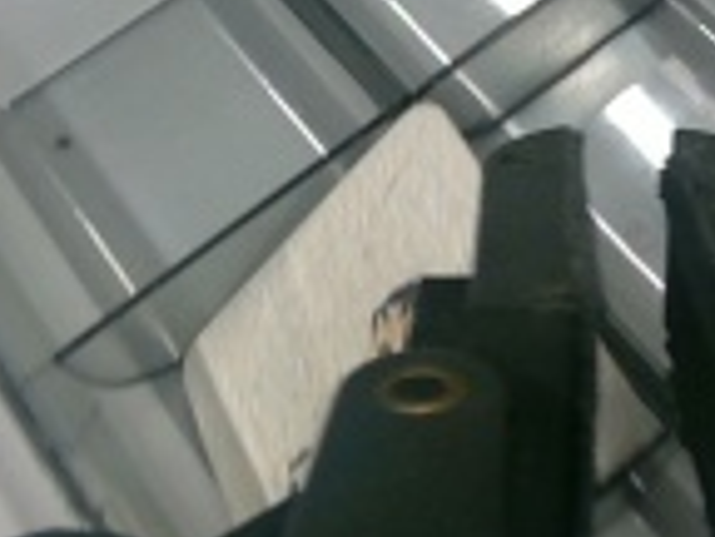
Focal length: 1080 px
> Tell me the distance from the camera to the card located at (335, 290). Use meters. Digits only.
0.148
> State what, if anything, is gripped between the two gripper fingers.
Nothing, the fingers are open
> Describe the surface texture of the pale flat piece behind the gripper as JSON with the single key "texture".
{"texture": "fine uneven streaks"}
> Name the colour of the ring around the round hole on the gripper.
Gold or brass
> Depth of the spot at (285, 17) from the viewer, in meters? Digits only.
0.195
